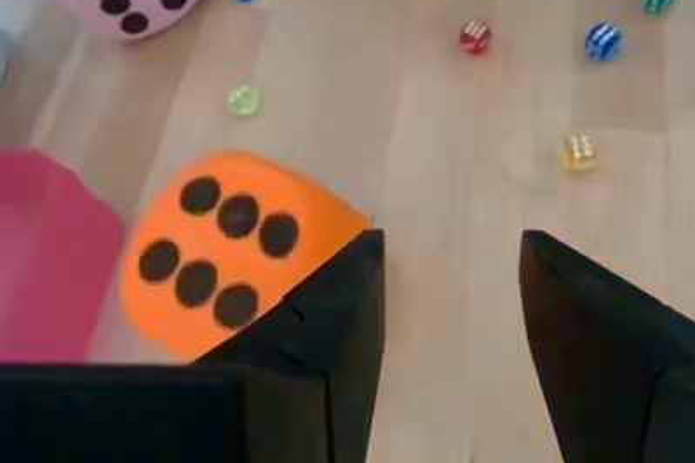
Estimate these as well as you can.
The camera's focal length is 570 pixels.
[request] One statement says the small red die at pixel column 478, row 32 is right of the image centre; another says it is left. Which should be accepted, the second or the first?
[reply] the first
[request] If the orange die at pixel column 244, row 227 were moved to the other side of the small red die at pixel column 478, row 32, which way would it travel in the picture, left or right?
[reply] right
[request] Is `depth(the orange die at pixel column 244, row 227) - depth(the small red die at pixel column 478, row 32)` positive or negative?
[reply] negative
[request] If the small red die at pixel column 478, row 32 were moved to exactly where the orange die at pixel column 244, row 227 is, would it look smaller in the photo?
[reply] no
[request] Would a line sliding down from the top of the photo reach the orange die at pixel column 244, row 227 before the small red die at pixel column 478, row 32?
[reply] no
